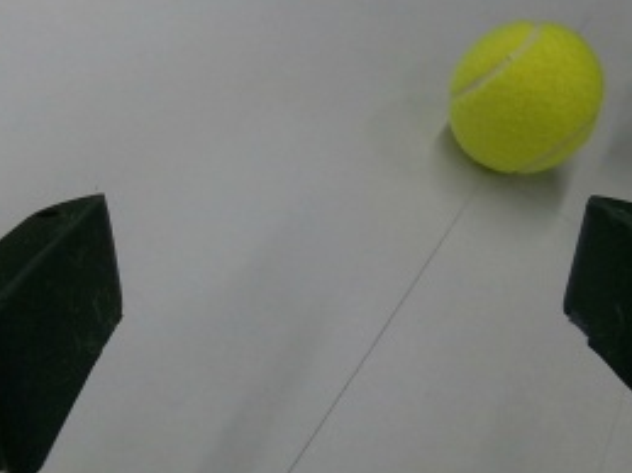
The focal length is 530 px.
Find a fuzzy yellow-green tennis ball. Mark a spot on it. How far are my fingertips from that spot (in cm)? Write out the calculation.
Where the fingertips would meet: pixel (333, 245), depth ≈ 10.8 cm
Fuzzy yellow-green tennis ball: pixel (528, 84), depth ≈ 21.6 cm
Ahead = object depth - fingertip depth = 21.6 - 10.8 = 10.8 cm
Right of the fingertips ≈ 8.5 cm
Down from the fingertips ≈ -7.1 cm
Distance = √(ahead² + right² + down²) = √(10.8² + 8.5² + (-7.1)²) = 15.5 cm
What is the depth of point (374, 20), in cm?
32.0
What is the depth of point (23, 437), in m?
0.070
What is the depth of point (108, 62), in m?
0.259
